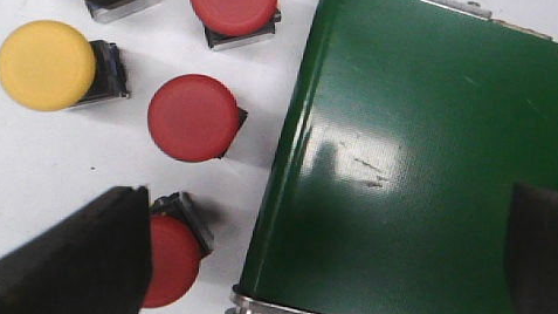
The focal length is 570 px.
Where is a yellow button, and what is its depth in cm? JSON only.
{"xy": [45, 60], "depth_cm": 24.3}
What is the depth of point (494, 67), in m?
0.277
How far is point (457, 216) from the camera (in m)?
0.271
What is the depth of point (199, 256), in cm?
25.1
